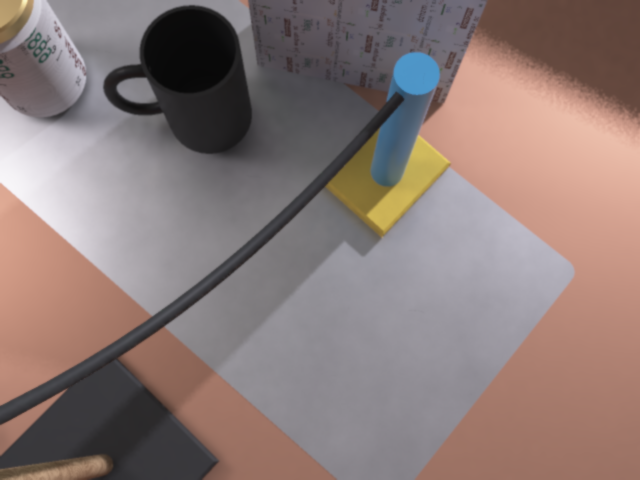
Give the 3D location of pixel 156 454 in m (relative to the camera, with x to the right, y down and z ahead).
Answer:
(-0.120, 0.158, 0.577)

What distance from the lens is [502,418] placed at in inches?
23.67

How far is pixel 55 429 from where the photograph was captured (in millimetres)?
580

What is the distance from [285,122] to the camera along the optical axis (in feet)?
2.15

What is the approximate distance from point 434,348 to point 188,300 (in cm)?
26.4

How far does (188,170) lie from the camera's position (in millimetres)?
643

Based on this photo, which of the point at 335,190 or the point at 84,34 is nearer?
the point at 335,190

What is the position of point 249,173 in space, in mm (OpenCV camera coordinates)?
(-58, -55, 643)

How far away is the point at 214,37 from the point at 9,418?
0.36m

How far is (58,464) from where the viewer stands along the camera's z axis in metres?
0.46

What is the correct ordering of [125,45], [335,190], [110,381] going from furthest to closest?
[125,45] > [335,190] > [110,381]

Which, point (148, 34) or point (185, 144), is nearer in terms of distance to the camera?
point (148, 34)

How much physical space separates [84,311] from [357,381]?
0.22m

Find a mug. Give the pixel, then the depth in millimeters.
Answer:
(187, 66), 630 millimeters

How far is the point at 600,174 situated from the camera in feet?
2.12

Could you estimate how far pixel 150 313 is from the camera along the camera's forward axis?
61.6 centimetres

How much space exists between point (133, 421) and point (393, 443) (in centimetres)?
19.6

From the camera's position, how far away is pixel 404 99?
18.18 inches
